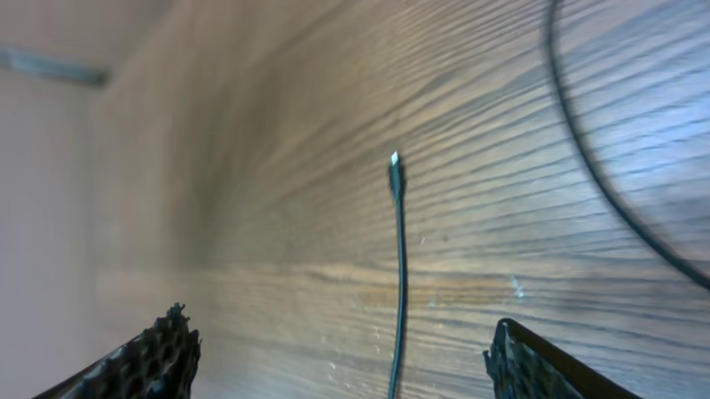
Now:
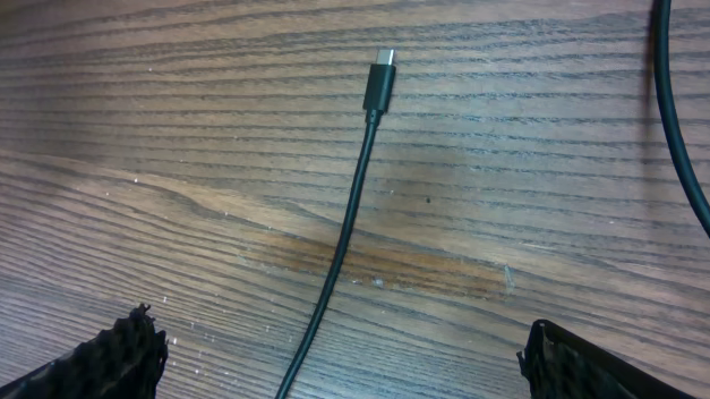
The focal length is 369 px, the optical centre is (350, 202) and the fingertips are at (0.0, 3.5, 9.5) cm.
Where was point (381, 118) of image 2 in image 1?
[404, 195]
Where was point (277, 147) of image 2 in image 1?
[356, 231]
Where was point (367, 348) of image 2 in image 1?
[438, 354]
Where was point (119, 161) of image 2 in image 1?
[286, 260]
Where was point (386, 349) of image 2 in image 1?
[450, 353]
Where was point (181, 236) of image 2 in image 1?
[323, 298]
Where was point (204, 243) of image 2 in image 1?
[334, 300]
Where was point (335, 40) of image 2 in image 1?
[369, 156]
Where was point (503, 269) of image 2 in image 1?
[510, 277]
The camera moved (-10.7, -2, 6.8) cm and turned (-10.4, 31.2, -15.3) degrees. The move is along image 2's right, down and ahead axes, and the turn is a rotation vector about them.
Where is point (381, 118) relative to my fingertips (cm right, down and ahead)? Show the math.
Match in image 1: (404, 195)
Lens distortion: small
Without the rotation = (404, 195) rotated by (10.4, -31.2, 15.3) degrees = (205, 110)
Shift in x = 205 - 381 = -176 px
Pixels from centre = 205 - 350 = -145 px
Depth = (focal length · move right - pixels from centre · move ahead) / shift = (369 · (-10.7) - (-145) · 6.8) / (-176) = (-3948.3 - (-986)) / (-176) = -2962.3 / (-176) = 16.8 cm
Right of the camera = (x - centre x) · depth / focal length = (381 - 350) · 16.8 / 369 = 1.4 cm
Down from the camera = (y - centre y) · depth / focal length = (118 - 202) · 16.8 / 369 = -3.8 cm
Offset = (right, down, depth) - fingertips = (1.4, -3.8, 16.8) - (0.0, 3.5, 9.5) = (1.4, -7.3, 7.3) cm
Between the fingers? no
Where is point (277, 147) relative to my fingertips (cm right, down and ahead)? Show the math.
Match in image 1: (356, 231)
Lens distortion: small
Without the rotation = (356, 231) rotated by (10.4, -31.2, 15.3) degrees = (137, 132)
Shift in x = 137 - 277 = -140 px
Pixels from centre = 137 - 350 = -213 px
Depth = (focal length · move right - pixels from centre · move ahead) / shift = (369 · (-10.7) - (-213) · 6.8) / (-140) = (-3948.3 - (-1448.4)) / (-140) = -2499.9 / (-140) = 17.9 cm
Right of the camera = (x - centre x) · depth / focal length = (277 - 350) · 17.9 / 369 = -3.5 cm
Down from the camera = (y - centre y) · depth / focal length = (147 - 202) · 17.9 / 369 = -2.7 cm
Offset = (right, down, depth) - fingertips = (-3.5, -2.7, 17.9) - (0.0, 3.5, 9.5) = (-3.5, -6.2, 8.4) cm
Between the fingers? no
